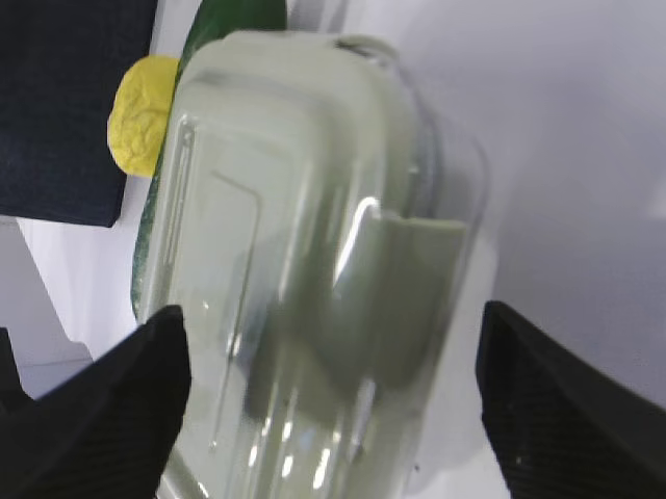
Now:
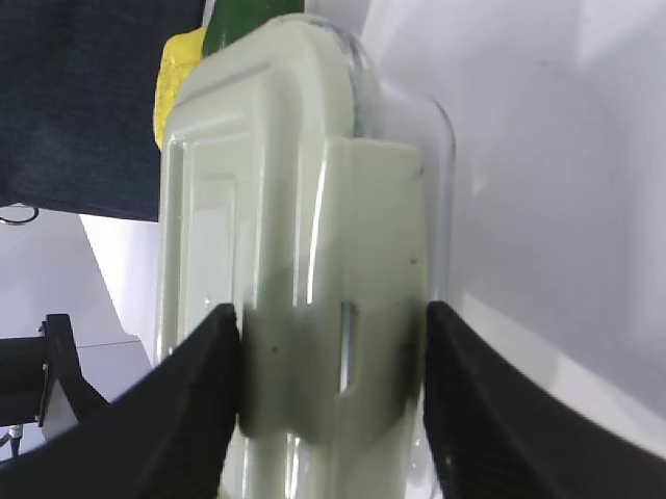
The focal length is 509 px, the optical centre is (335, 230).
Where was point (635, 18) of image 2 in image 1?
[551, 38]
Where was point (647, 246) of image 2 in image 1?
[562, 223]
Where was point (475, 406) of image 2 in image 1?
on the gripper
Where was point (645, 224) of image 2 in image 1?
[560, 205]
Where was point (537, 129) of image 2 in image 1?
[476, 130]
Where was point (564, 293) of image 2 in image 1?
[498, 267]
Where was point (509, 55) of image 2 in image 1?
[453, 68]
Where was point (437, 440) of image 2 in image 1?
on the gripper
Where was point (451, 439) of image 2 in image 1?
on the gripper
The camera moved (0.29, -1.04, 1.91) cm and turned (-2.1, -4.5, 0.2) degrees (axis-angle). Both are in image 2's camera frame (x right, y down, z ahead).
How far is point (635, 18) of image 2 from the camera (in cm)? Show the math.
Same point in image 1: (551, 38)
Lens distortion: small
Without the rotation = (551, 38) rotated by (2.1, 4.5, -0.2) degrees = (603, 8)
Parallax in x = 603 - 635 = -32 px
Pixels from centre = 603 - 335 = 268 px
Depth = (focal length × move right - pixels from centre × move ahead) / parallax = (509 × 0.29 - 268 × 1.91) / (-32) = (147.61 - 511.88) / (-32) = -364.27 / (-32) = 11.4 cm
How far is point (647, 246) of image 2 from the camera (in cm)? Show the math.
Same point in image 1: (562, 223)
Lens distortion: small
Without the rotation = (562, 223) rotated by (2.1, 4.5, -0.2) degrees = (612, 203)
Parallax in y = 203 - 246 = -43 px
Pixels from centre = 203 - 230 = -27 px
Depth = (focal length × move down - pixels from centre × move ahead) / parallax = (509 × (-1.04) - (-27) × 1.91) / (-43) = (-529.36 - (-51.57)) / (-43) = -477.79 / (-43) = 11.1 cm
